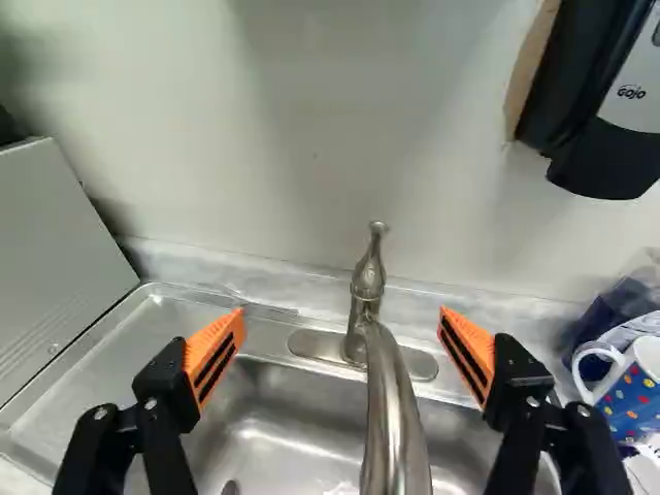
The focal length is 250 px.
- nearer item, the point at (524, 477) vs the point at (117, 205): The point at (524, 477)
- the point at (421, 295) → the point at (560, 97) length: 313 mm
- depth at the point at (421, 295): 441 mm
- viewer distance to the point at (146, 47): 310 mm
